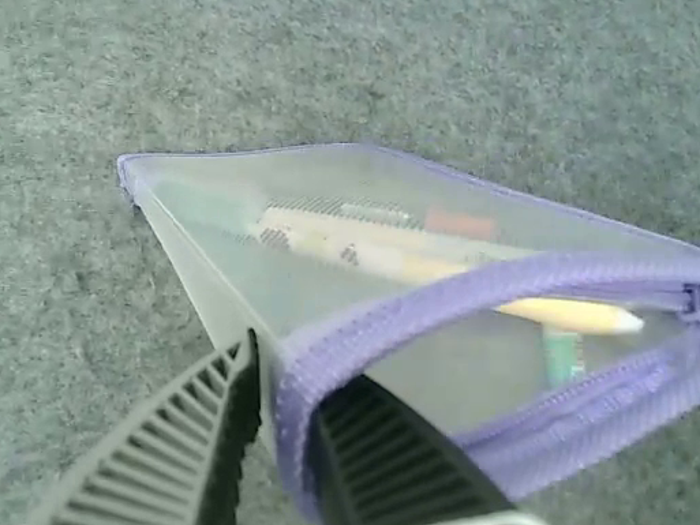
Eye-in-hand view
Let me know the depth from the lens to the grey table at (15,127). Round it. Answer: approximately 11 inches
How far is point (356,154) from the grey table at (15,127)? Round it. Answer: approximately 6 inches
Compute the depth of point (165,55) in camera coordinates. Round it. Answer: approximately 12 inches
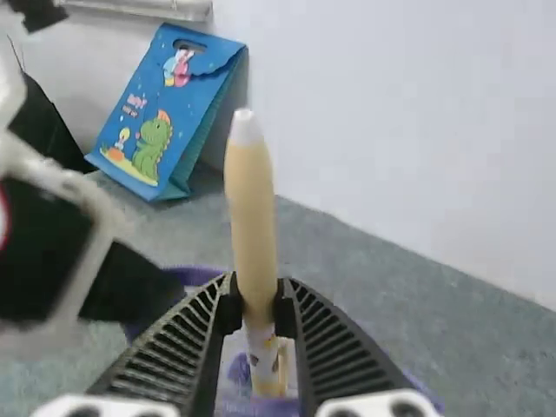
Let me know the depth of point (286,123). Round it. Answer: approximately 23 inches
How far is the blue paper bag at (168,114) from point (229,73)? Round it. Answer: approximately 4 inches
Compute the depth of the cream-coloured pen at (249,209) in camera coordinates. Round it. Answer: approximately 4 inches
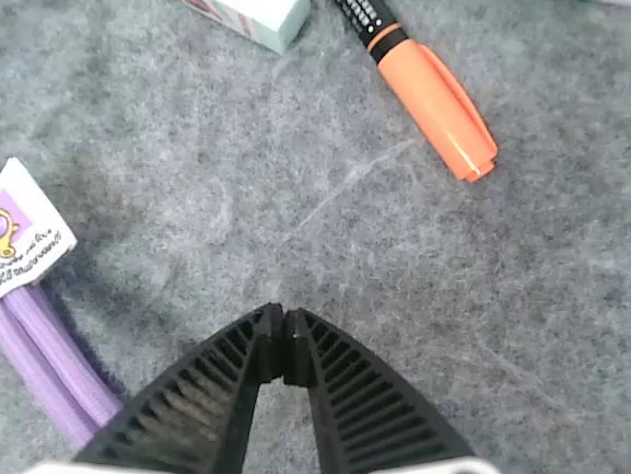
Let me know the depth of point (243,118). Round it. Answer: approximately 6 inches
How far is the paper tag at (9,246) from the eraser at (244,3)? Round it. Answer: approximately 4 inches
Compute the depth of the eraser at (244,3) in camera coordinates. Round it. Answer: approximately 5 inches
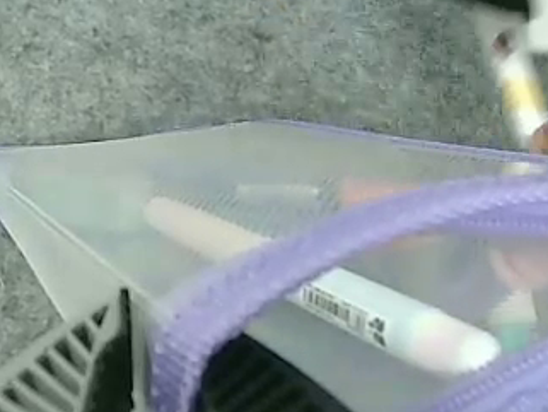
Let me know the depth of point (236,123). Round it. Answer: approximately 13 inches
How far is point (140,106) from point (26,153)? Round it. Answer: approximately 2 inches
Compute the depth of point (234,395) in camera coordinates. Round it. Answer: approximately 4 inches
